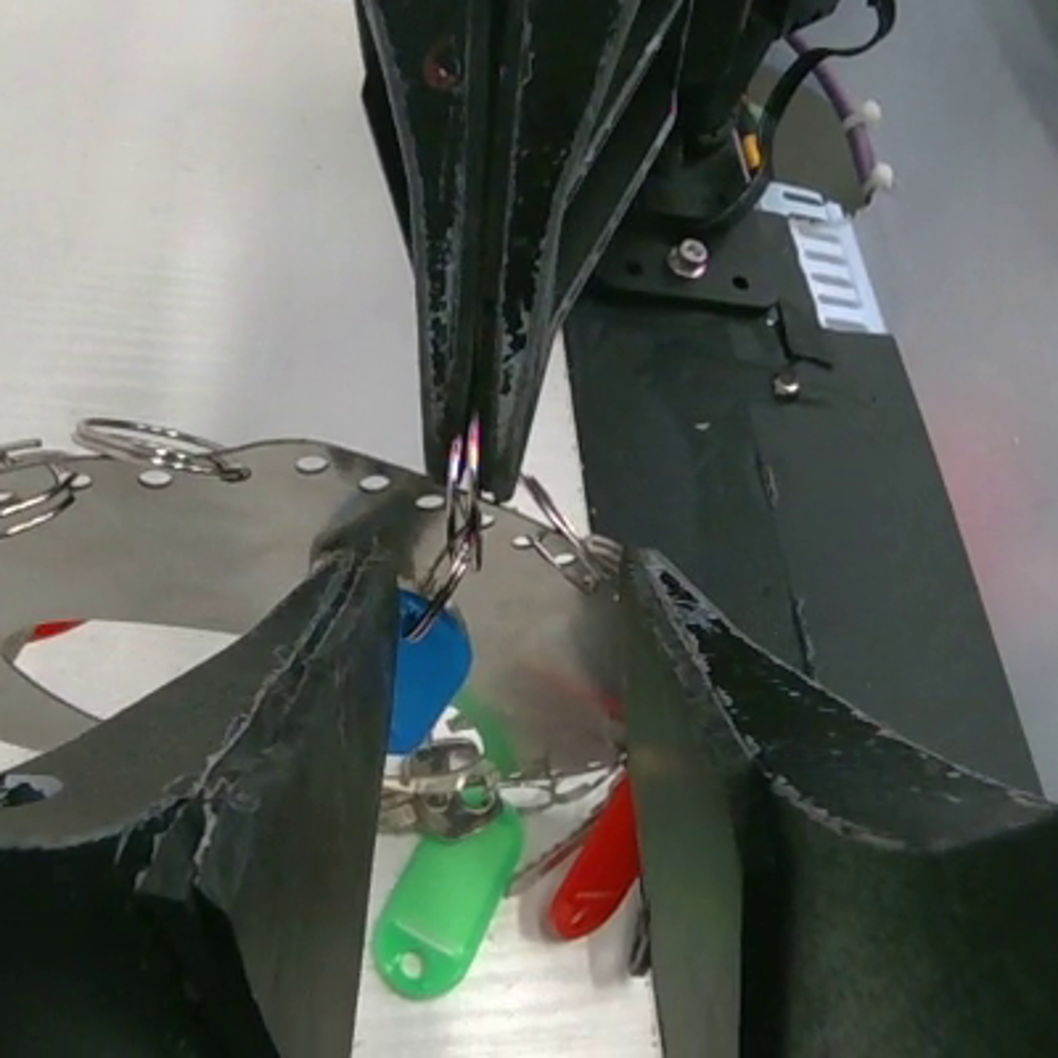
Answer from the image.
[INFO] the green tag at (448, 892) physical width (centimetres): 2
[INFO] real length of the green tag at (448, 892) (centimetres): 4
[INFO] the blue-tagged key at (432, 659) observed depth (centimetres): 16
